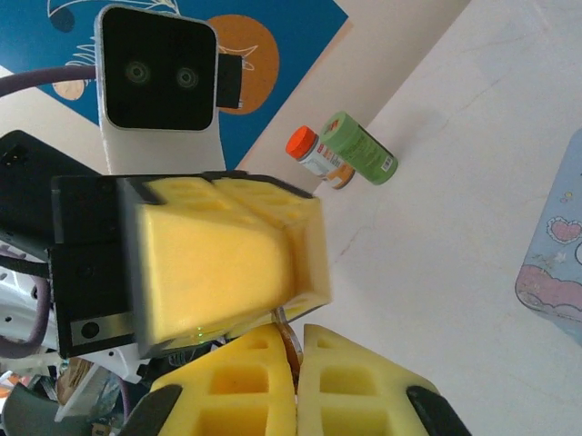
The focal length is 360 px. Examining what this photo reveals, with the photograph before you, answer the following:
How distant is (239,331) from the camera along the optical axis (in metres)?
0.11

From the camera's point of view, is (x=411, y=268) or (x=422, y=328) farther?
(x=411, y=268)

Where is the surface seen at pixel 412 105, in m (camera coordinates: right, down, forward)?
(0.191, -0.175, 0.553)

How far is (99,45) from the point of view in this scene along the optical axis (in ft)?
0.40

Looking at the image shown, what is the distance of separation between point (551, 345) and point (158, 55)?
0.963 feet

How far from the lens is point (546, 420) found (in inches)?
8.81

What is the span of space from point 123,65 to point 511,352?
30.1 cm

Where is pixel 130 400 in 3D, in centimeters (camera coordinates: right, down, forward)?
(-19.0, 21.9, 42.5)

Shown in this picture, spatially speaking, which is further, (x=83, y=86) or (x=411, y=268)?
(x=83, y=86)

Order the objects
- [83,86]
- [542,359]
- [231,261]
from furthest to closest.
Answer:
1. [83,86]
2. [542,359]
3. [231,261]

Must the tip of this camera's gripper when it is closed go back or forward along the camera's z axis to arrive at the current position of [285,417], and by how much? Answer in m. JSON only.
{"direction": "back", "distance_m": 0.038}

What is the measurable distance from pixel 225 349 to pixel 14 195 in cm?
16.1

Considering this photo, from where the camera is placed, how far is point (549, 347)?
243 mm

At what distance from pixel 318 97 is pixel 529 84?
358 millimetres

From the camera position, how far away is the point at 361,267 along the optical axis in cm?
44.7

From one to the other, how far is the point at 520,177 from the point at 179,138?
1.049 ft

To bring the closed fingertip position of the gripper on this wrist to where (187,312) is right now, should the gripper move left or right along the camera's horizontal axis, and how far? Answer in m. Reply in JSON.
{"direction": "left", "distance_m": 0.025}

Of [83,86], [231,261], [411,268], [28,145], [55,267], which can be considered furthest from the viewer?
[83,86]

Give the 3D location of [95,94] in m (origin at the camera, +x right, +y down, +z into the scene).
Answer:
(-0.333, -0.211, 0.607)

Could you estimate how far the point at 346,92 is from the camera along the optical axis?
0.67 meters

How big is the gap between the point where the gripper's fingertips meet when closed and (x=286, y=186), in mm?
54

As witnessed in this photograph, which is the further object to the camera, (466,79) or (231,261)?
(466,79)

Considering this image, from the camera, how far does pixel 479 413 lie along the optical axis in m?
0.26

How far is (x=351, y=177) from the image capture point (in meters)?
0.58

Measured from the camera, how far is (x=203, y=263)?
81mm

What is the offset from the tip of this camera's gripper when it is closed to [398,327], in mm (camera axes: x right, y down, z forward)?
(107, 75, 258)

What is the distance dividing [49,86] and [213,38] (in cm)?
60.1
